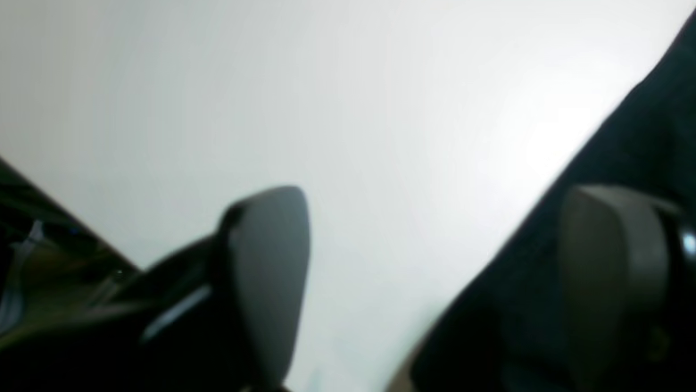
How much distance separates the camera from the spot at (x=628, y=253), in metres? 0.066
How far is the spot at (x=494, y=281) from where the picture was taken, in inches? 5.8
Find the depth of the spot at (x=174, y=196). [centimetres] 17.6
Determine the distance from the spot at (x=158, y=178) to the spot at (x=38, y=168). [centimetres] 4.0
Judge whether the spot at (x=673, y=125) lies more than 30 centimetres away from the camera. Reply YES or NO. NO
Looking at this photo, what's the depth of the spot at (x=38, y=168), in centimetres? 18.6
